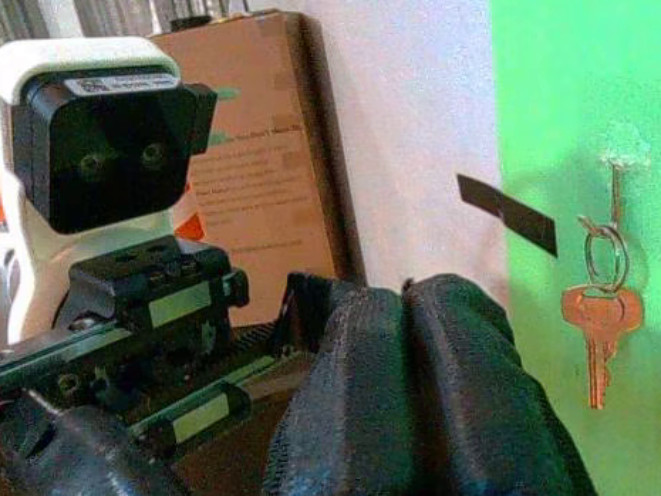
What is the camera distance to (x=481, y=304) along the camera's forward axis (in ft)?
0.29

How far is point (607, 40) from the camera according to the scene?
0.17 m

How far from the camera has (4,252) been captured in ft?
0.71

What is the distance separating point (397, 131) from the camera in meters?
0.45

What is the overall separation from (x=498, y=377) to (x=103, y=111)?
0.12 metres

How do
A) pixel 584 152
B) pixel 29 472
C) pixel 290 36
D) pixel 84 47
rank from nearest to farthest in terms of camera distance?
pixel 29 472 < pixel 84 47 < pixel 584 152 < pixel 290 36

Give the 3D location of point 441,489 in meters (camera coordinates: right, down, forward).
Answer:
(0.012, 0.026, 0.060)

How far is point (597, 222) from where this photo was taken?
199mm

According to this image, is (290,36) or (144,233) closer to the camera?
(144,233)

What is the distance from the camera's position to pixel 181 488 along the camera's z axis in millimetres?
99

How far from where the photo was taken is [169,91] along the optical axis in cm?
15.4

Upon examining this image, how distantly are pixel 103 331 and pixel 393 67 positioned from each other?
13.12 inches

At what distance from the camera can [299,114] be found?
69.1 cm

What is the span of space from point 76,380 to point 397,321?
9.5 cm

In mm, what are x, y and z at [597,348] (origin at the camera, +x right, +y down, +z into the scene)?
(94, 36, 197)

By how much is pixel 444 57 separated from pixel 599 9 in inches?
5.89

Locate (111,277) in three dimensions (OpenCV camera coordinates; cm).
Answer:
(-5.8, 0.8, 15.3)

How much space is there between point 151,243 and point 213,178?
552 mm

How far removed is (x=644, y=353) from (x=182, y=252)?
0.15 metres

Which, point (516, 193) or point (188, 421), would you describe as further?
point (516, 193)

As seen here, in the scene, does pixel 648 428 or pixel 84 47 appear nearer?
pixel 84 47

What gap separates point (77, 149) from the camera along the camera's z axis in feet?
0.48

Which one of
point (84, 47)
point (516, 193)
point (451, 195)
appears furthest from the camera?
point (451, 195)
